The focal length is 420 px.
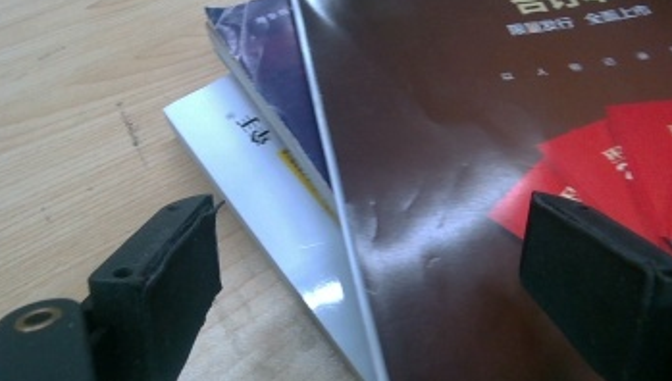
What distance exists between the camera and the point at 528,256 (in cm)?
8.9

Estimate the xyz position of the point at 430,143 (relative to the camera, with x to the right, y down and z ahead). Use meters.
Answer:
(0.027, -0.013, 0.120)

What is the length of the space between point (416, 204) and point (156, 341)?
67 millimetres

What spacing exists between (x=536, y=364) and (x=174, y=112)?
0.149 meters

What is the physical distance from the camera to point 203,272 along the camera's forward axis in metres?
0.084

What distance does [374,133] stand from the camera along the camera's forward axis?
12.3 centimetres

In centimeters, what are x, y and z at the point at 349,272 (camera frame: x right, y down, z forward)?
(0.4, 2.6, 13.1)

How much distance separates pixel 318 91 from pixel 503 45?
72 millimetres

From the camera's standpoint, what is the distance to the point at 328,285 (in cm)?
13.0

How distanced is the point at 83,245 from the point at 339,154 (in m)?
0.109

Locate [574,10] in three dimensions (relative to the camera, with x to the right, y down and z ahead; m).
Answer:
(0.093, -0.070, 0.164)

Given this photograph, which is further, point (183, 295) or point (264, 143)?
point (264, 143)

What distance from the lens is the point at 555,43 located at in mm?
154

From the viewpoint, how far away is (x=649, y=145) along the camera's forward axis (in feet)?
0.426

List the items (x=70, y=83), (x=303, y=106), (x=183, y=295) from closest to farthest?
(x=183, y=295) < (x=303, y=106) < (x=70, y=83)

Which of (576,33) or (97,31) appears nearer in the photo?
(576,33)

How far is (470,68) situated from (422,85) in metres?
0.023

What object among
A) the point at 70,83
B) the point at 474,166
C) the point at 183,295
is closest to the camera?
the point at 183,295

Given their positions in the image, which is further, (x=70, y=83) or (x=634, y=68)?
(x=70, y=83)

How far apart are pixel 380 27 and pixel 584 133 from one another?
7.9 centimetres

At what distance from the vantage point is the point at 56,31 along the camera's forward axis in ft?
0.716

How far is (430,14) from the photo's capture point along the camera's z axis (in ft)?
0.533

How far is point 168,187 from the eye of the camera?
169 mm
